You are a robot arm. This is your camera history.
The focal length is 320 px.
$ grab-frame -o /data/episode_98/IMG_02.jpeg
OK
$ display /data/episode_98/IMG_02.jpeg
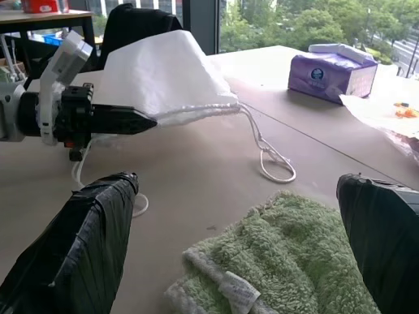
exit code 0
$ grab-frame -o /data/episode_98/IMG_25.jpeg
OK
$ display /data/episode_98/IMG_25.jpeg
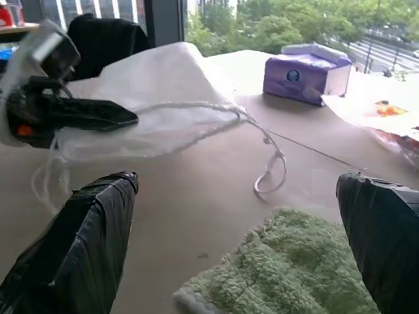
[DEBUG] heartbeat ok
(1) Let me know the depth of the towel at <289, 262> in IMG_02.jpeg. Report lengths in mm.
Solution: Approx. 196 mm
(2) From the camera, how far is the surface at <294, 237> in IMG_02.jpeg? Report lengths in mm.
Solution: Approx. 218 mm
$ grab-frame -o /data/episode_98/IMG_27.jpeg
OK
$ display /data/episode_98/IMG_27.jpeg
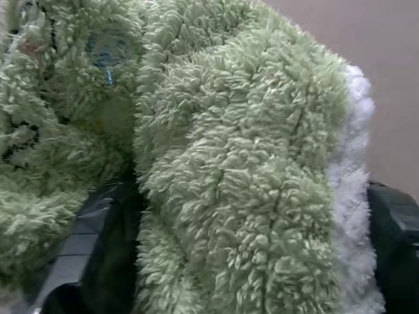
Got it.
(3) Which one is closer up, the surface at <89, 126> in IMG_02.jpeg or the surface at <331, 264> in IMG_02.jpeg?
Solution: The surface at <331, 264> in IMG_02.jpeg
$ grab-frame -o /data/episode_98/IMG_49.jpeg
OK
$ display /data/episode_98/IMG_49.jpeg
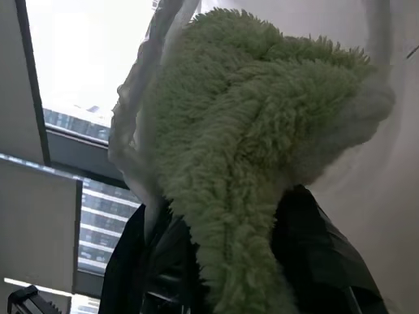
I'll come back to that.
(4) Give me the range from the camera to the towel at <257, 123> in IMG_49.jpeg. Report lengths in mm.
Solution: Approx. 64 mm
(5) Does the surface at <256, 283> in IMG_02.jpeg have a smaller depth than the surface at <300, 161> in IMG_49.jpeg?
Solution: No
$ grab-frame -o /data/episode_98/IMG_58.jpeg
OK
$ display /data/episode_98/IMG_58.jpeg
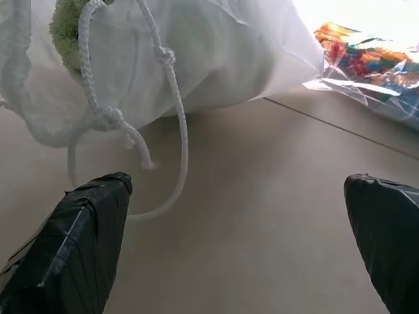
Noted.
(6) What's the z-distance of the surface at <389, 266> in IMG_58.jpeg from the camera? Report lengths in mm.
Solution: Approx. 76 mm
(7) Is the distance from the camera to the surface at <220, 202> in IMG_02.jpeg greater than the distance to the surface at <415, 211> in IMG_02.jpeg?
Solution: Yes
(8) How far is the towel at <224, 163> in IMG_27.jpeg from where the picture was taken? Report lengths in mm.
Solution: Approx. 67 mm
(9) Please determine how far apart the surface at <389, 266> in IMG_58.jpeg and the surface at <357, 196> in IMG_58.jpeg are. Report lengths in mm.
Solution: Approx. 22 mm
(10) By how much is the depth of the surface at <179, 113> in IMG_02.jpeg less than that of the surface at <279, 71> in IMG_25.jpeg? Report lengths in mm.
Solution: 181 mm
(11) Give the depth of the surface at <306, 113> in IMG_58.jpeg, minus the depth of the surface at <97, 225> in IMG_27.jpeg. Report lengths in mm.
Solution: 212 mm
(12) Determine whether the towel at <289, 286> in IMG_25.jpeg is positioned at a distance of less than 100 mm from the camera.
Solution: No
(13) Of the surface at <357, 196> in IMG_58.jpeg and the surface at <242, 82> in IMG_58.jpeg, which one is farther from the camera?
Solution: The surface at <242, 82> in IMG_58.jpeg
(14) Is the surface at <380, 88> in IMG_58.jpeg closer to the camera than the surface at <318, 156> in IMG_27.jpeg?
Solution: No
